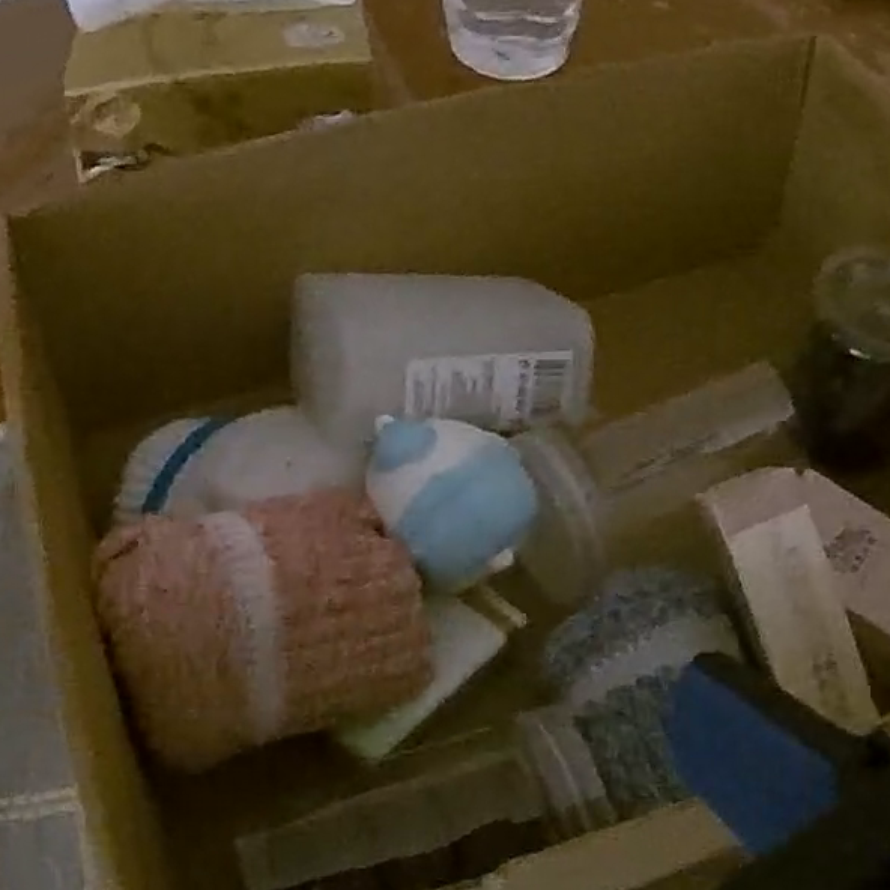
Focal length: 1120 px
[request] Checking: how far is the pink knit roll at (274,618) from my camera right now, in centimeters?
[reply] The distance from the camera to the pink knit roll at (274,618) is 27.0 cm.
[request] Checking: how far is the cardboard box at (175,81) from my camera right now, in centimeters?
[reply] The distance from the camera to the cardboard box at (175,81) is 45.0 cm.
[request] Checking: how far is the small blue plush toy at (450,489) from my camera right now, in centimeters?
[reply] The distance from the camera to the small blue plush toy at (450,489) is 29.5 cm.
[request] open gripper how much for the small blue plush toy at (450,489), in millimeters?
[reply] From the image, the width of the small blue plush toy at (450,489) is estimated at 40 mm.
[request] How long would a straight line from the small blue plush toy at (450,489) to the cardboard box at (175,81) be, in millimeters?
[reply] The 3D distance between the small blue plush toy at (450,489) and the cardboard box at (175,81) comes to 239 mm.
